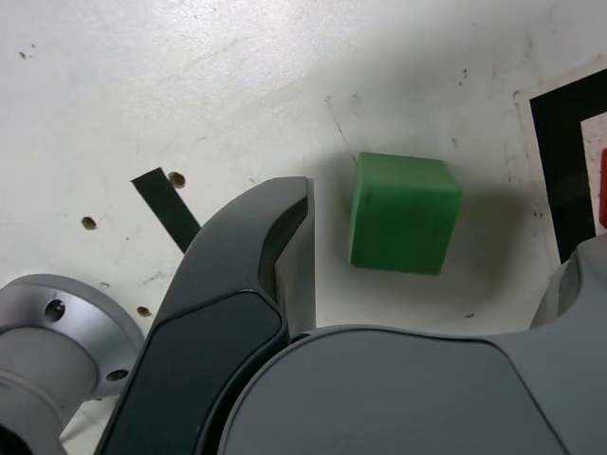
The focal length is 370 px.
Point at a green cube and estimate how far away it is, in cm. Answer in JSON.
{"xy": [408, 198], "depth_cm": 14.6}
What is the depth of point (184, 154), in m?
0.190
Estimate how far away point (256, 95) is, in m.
0.173
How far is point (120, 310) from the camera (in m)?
0.246
